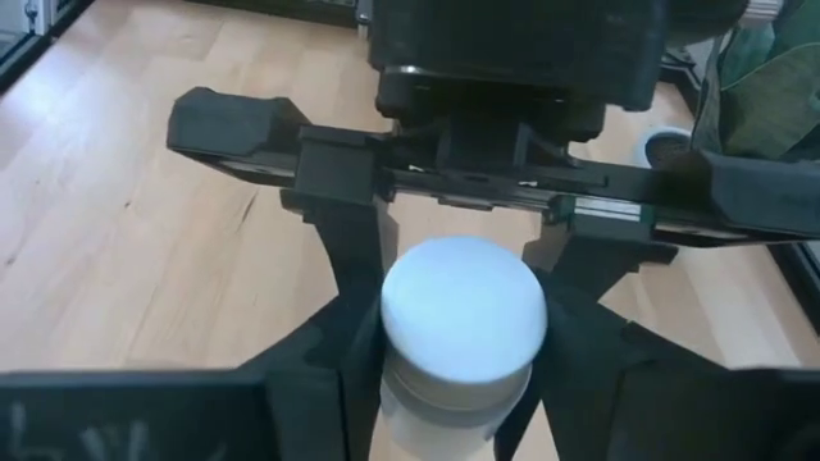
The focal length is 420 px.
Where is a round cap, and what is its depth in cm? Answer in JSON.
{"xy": [463, 293], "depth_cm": 8.9}
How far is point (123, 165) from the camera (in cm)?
33.0
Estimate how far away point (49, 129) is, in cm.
33.9
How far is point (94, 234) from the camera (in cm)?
29.2
